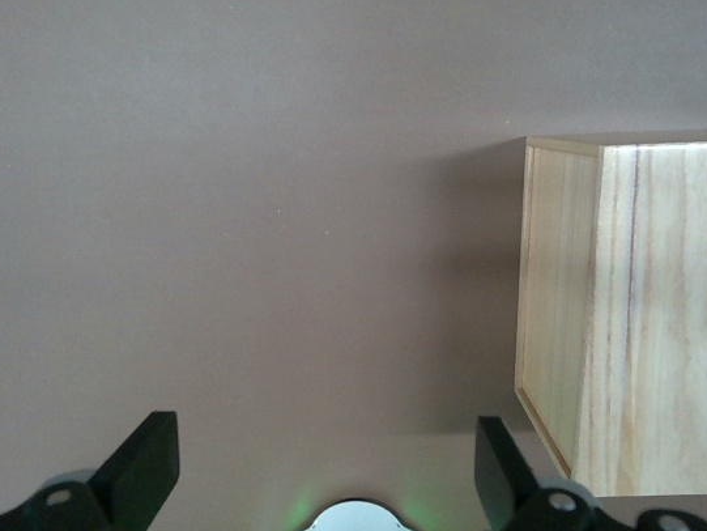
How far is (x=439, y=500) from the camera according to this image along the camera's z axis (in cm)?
75.5

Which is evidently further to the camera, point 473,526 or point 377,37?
point 473,526

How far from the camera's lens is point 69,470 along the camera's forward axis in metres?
0.752

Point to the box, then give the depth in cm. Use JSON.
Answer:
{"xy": [650, 314], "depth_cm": 44.7}

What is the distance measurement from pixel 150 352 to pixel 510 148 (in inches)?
21.47

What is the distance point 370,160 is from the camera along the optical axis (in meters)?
0.624

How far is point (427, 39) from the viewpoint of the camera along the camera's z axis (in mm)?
584

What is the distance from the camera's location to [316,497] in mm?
758

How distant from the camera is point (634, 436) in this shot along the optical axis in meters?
0.481

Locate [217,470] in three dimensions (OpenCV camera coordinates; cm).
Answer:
(-19.9, 29.9, 74.7)

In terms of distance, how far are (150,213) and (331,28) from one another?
321mm

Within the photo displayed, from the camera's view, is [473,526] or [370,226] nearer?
[370,226]

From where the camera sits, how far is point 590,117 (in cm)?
60.4

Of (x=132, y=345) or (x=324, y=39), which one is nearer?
(x=324, y=39)

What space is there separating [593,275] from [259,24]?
0.456 metres

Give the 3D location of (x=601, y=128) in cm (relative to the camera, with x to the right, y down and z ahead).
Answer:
(30.3, -16.7, 60.8)

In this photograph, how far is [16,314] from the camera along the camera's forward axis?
68.8 centimetres

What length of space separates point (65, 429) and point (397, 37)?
0.702m
